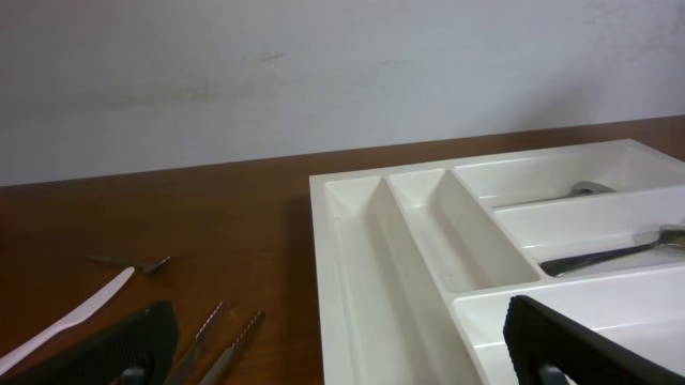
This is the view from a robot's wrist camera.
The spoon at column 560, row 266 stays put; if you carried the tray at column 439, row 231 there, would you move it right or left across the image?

right

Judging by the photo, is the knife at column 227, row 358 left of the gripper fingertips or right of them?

left

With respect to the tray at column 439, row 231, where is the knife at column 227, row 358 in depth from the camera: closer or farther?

closer

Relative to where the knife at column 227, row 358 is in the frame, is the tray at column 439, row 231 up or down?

up

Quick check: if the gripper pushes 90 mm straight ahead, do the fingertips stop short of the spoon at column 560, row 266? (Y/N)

Y

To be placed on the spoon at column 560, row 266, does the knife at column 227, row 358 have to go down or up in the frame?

up

